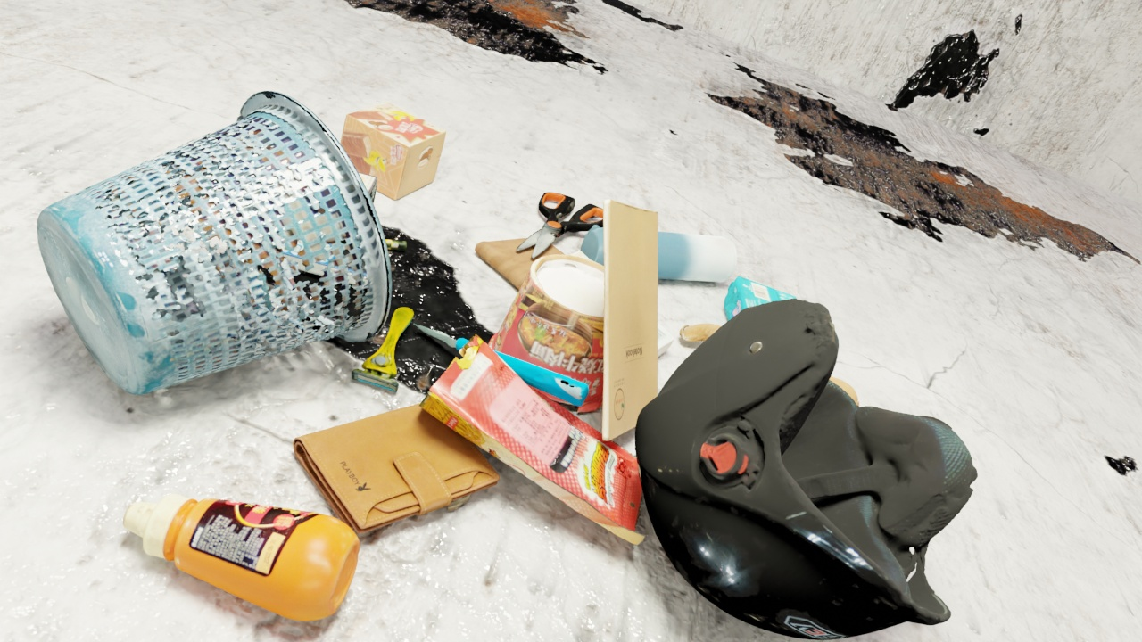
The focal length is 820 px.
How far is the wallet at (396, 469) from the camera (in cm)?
65.0
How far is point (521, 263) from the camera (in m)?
0.981
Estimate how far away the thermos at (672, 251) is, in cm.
106.9
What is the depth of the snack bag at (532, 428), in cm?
69.5
